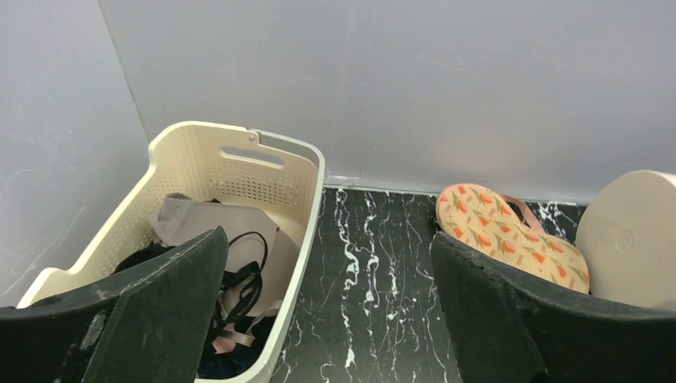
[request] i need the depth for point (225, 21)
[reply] The depth of point (225, 21) is 21.1 inches.
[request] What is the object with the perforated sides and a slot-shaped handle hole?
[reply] It is a plastic basket.
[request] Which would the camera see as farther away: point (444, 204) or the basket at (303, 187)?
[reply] Of point (444, 204) and the basket at (303, 187), the one sitting further away is point (444, 204).
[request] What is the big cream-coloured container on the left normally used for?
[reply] Holding laundry or household items
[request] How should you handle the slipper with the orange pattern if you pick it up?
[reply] Grip it gently by its edge
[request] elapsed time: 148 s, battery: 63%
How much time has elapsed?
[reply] 148 seconds have elapsed.
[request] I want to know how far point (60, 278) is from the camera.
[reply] The camera is separated from point (60, 278) by 14.8 inches.
